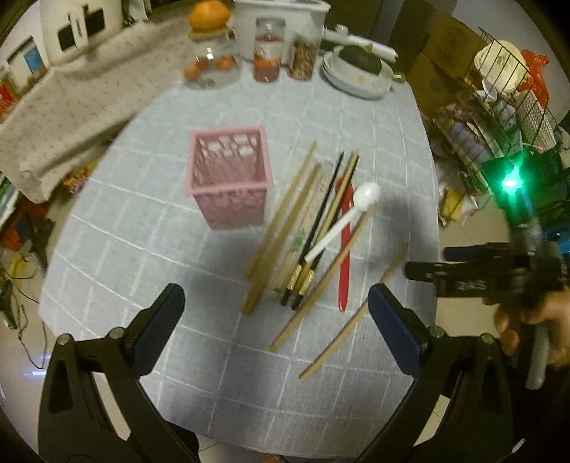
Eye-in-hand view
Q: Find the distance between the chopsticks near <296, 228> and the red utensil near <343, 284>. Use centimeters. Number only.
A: 9.3
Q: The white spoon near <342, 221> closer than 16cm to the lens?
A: no
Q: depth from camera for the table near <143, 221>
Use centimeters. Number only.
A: 26.2
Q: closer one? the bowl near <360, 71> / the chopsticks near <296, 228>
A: chopsticks
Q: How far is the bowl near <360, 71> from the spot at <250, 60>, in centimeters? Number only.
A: 26.2
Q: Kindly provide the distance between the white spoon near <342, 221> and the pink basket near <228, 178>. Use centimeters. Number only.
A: 15.8
